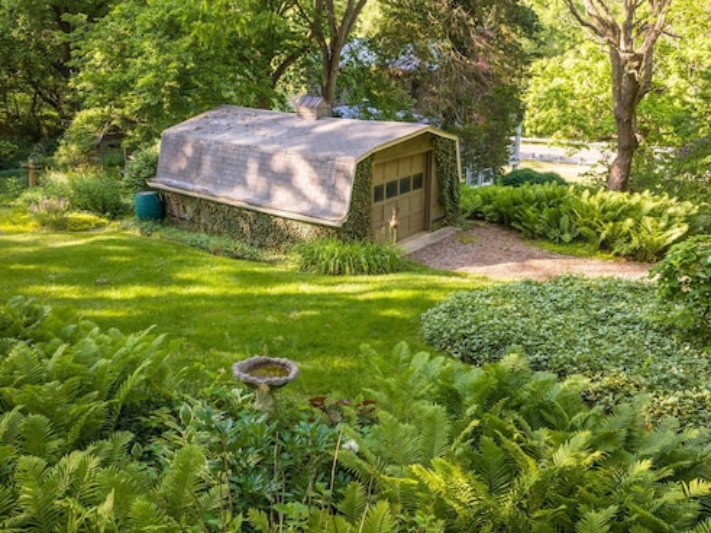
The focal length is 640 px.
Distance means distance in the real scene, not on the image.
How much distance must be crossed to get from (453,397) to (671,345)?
4.46 meters

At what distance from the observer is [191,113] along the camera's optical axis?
2014cm

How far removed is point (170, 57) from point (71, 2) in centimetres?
887

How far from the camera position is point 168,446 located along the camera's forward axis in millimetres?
4685

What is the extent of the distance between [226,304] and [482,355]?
4.42 meters

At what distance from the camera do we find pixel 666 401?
694 cm

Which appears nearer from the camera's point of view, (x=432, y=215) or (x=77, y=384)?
(x=77, y=384)

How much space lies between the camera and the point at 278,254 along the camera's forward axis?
15.1 meters

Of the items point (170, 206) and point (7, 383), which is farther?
point (170, 206)

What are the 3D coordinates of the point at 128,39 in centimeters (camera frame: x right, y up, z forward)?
(-723, 721, 2033)

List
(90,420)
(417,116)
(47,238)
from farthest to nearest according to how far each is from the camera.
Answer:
(417,116) > (47,238) > (90,420)

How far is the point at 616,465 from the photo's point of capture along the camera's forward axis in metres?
4.39

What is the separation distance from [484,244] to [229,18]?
10134 mm

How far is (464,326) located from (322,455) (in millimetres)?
4946

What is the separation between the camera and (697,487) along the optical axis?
4.01m

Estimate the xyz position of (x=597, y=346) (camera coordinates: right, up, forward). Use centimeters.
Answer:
(311, -103, 829)

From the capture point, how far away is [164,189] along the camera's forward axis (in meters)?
17.3

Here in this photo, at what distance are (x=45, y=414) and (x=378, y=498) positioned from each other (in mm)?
2479

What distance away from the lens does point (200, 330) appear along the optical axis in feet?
30.9

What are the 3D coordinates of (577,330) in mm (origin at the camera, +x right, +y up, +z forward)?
(3042, -884, 8840)

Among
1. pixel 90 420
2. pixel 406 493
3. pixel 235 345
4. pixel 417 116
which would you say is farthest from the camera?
pixel 417 116

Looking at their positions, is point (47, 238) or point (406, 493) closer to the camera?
point (406, 493)

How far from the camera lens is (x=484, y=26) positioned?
80.7 feet
